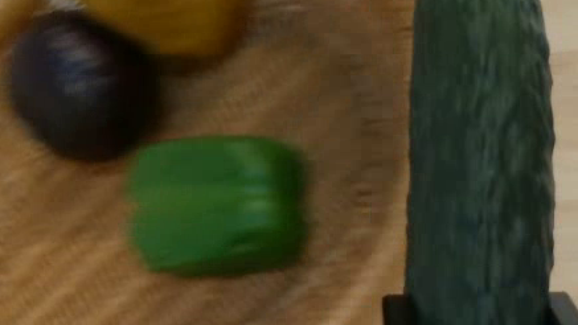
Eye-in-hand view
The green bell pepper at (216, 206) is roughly 8 centimetres across.
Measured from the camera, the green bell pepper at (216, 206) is 36 centimetres away.
